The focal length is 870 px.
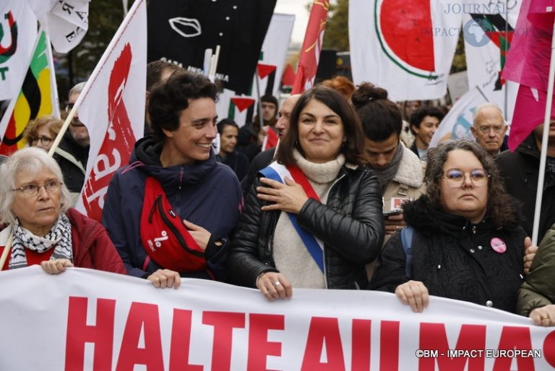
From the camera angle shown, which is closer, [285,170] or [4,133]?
[285,170]

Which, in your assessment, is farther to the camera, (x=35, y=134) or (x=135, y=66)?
(x=35, y=134)

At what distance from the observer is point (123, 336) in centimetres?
379

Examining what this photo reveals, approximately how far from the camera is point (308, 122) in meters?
3.95

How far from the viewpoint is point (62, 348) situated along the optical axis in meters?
3.78

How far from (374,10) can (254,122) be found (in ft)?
16.0

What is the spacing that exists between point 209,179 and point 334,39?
129 ft

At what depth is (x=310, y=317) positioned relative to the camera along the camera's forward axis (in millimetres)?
3746

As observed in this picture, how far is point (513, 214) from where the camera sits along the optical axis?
3818 millimetres

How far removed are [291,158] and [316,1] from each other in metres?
2.61

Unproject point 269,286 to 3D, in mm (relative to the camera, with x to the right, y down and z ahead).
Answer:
(-32, 421, 3666)

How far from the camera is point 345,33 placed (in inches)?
1638

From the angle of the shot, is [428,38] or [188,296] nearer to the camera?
[188,296]

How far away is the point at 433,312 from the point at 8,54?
4.53 m

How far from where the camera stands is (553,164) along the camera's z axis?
5.01m

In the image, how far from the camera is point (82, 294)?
381cm

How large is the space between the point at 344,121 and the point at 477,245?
802mm

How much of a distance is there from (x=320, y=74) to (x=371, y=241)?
10.5 m

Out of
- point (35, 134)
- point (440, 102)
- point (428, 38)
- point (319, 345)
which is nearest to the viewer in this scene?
point (319, 345)

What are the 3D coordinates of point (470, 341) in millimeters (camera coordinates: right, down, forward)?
(798, 647, 3627)

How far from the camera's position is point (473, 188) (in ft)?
12.4

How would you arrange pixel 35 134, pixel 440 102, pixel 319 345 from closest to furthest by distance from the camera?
pixel 319 345 → pixel 35 134 → pixel 440 102

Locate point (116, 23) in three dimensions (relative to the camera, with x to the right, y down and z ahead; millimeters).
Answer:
(-3805, -3830, 20703)
